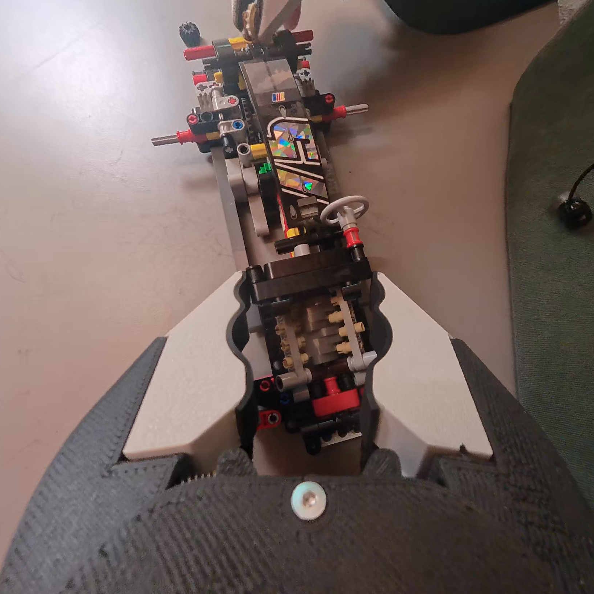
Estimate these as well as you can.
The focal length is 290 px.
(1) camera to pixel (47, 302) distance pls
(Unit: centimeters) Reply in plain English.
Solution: Pixel (47, 302) lies at roughly 17.5 centimeters from the camera.
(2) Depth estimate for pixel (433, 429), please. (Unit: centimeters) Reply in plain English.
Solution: Pixel (433, 429) is at a depth of 6.4 centimeters.
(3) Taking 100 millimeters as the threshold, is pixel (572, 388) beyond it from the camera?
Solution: Yes
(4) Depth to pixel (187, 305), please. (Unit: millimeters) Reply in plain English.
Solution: The z-distance from the camera to pixel (187, 305) is 176 millimeters.
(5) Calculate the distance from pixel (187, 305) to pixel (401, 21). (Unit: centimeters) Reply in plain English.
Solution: In the real scene, pixel (187, 305) and pixel (401, 21) are separated by 26.7 centimeters, point to point.
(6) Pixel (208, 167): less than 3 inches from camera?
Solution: No
